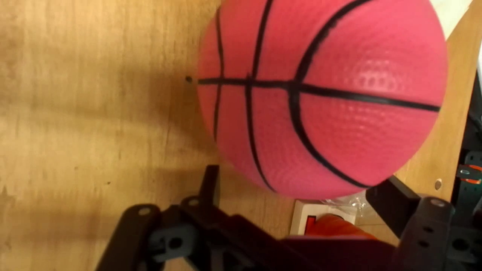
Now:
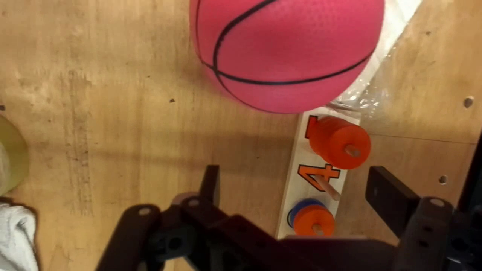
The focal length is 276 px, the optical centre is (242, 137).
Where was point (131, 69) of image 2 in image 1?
[81, 174]
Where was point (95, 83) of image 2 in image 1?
[19, 199]
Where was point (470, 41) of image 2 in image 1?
[437, 129]
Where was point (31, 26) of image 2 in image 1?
out of view
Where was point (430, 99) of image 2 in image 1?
[410, 184]
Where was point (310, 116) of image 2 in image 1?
[308, 217]
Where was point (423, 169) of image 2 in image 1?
hidden
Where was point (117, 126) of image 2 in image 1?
[52, 256]
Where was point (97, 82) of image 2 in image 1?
[23, 197]
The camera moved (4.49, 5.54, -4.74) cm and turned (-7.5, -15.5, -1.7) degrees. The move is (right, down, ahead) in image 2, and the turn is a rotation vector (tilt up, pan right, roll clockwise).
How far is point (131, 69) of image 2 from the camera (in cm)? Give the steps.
Match in image 1: (81, 174)
Lens distortion: small
With the camera's turn undone = (81, 174) rotated by (7.5, 15.5, 1.7) degrees = (170, 132)
Shift in y = 132 - 69 = 63 px
Pixels from centre = 132 - 137 = -5 px
Depth = (focal length * move down - pixels from centre * move ahead) / shift = (276 * 5.54 - (-5) * (-4.74)) / 63 = (1529.04 - 23.7) / 63 = 1505.34 / 63 = 23.9 cm
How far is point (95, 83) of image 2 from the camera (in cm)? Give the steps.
Match in image 1: (19, 199)
Lens distortion: small
With the camera's turn undone = (19, 199) rotated by (7.5, 15.5, 1.7) degrees = (124, 151)
Shift in y = 151 - 83 = 68 px
Pixels from centre = 151 - 137 = 14 px
Depth = (focal length * move down - pixels from centre * move ahead) / shift = (276 * 5.54 - 14 * (-4.74)) / 68 = (1529.04 - (-66.36)) / 68 = 1595.4 / 68 = 23.5 cm
